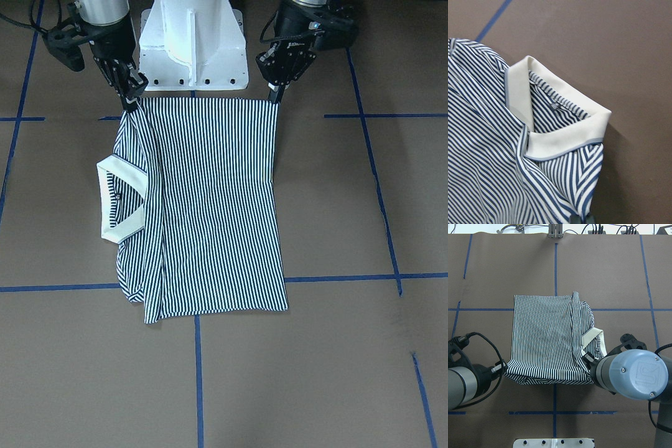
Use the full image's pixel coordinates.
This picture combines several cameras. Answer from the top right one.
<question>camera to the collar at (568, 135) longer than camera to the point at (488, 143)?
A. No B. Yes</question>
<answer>A</answer>
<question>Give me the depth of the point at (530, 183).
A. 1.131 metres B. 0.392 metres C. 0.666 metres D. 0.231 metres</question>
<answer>D</answer>
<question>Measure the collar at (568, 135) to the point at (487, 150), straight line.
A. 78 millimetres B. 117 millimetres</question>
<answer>B</answer>
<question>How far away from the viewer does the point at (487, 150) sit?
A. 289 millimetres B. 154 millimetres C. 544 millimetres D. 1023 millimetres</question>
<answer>A</answer>
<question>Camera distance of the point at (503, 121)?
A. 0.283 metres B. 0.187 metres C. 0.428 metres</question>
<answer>A</answer>
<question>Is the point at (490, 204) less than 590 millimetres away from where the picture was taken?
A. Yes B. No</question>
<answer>A</answer>
